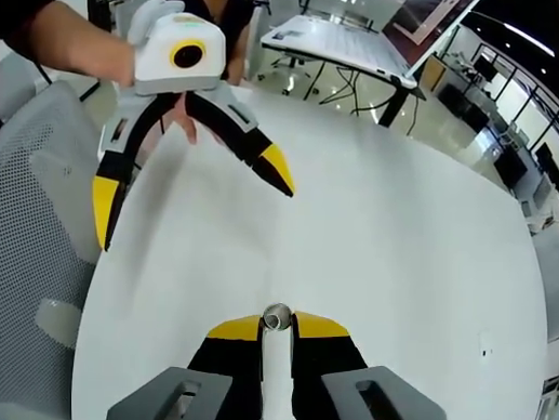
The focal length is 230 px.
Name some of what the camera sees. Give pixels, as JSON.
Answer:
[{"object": "mesh chair", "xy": [13, 286]}]

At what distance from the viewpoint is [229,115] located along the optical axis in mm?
181

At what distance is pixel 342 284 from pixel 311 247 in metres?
0.056

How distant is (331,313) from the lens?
0.734ft

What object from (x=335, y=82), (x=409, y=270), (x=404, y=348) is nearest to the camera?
(x=404, y=348)

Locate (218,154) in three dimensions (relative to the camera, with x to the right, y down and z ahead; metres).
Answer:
(-0.086, -0.080, 0.314)

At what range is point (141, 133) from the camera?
0.151 m

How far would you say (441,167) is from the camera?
0.454 metres

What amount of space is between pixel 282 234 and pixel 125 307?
19.4 cm

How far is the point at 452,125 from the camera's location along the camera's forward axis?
292.1 centimetres

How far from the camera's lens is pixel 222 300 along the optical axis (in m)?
0.209

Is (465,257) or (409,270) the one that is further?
(465,257)

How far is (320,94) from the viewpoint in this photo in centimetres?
190.8

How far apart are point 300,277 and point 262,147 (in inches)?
5.53

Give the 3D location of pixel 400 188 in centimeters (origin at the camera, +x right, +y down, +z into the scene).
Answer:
(21.3, -3.8, 36.2)

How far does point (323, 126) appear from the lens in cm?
41.1

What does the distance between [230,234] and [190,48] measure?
19.1 cm

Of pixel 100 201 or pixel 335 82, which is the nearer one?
pixel 100 201
